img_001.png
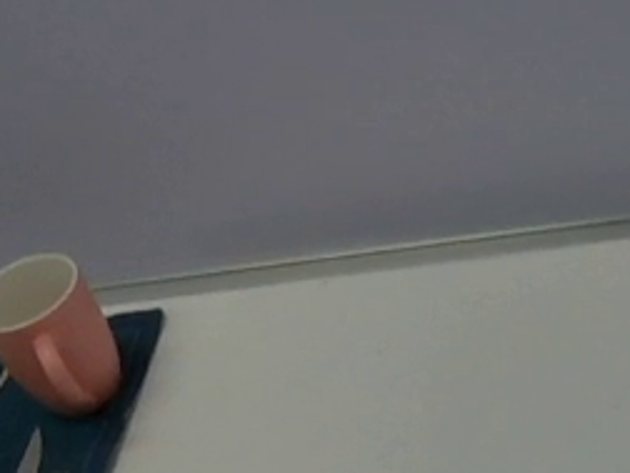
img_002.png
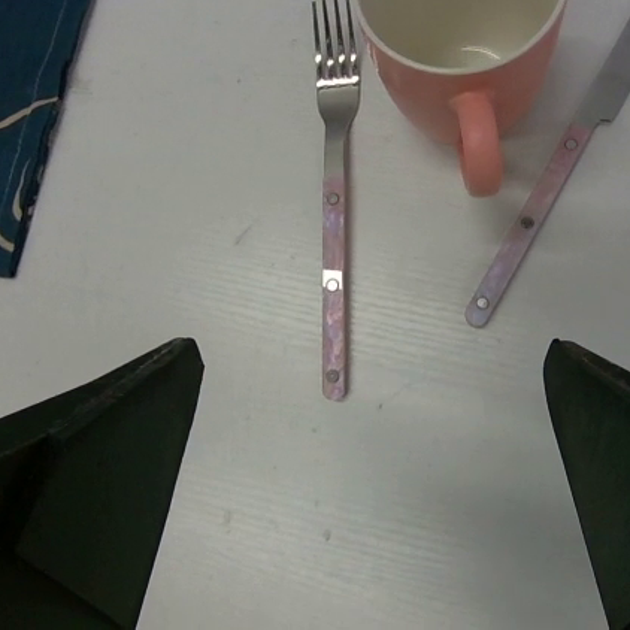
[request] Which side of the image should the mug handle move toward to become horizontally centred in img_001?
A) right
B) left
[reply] A
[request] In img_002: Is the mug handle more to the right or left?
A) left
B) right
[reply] B
